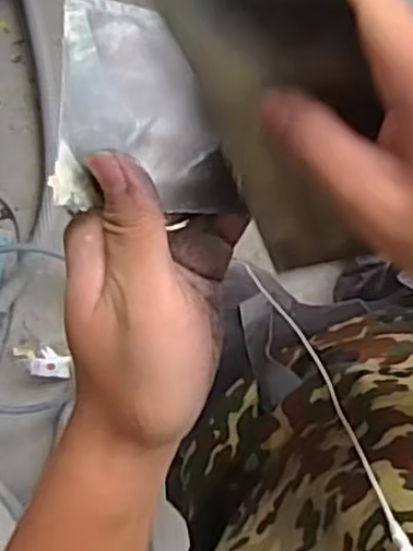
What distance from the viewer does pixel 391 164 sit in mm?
240

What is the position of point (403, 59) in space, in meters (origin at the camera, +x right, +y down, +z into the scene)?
(0.064, -0.070, 0.224)

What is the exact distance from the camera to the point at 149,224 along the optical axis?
255 mm

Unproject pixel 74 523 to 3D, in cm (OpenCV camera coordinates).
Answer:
(-4.9, 9.3, 29.7)

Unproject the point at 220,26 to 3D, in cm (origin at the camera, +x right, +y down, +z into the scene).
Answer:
(0.5, -9.0, 25.3)

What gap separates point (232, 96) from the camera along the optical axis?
0.28m

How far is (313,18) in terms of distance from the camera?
237 millimetres

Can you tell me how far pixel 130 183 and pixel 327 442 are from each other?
0.20 metres

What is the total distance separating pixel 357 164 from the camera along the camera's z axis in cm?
24.4

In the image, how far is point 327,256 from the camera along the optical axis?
0.30m

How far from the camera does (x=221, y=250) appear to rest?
1.035 feet

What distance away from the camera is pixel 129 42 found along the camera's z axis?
0.860 feet

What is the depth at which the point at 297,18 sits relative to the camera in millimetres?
239
